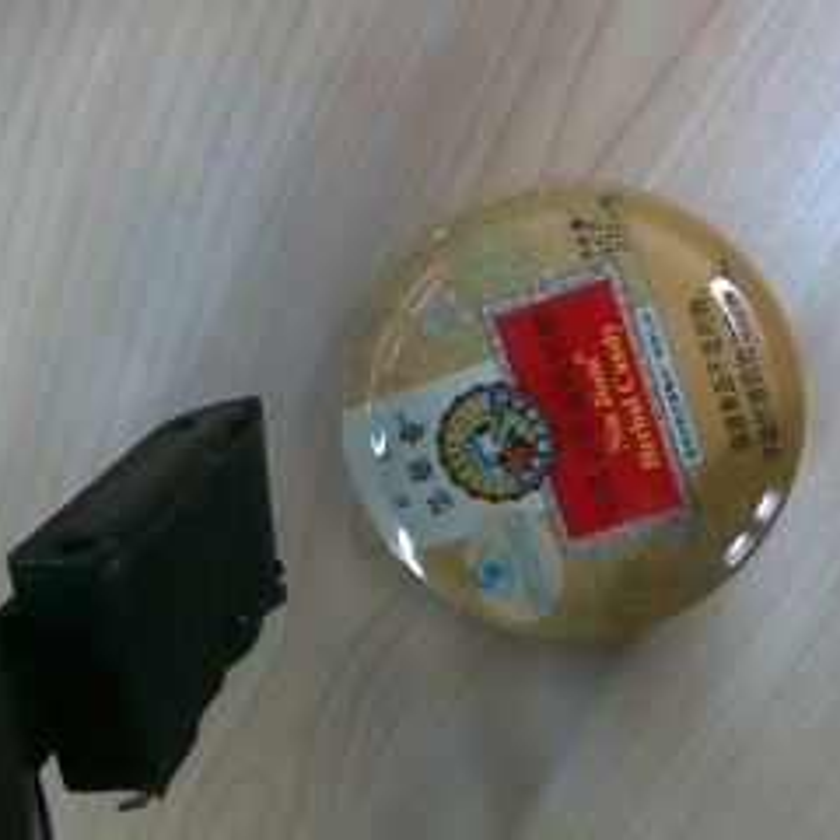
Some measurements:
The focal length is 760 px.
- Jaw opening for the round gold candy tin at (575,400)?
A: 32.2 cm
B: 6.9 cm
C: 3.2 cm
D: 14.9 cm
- B: 6.9 cm
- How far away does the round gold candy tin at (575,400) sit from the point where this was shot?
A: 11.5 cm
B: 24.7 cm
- A: 11.5 cm
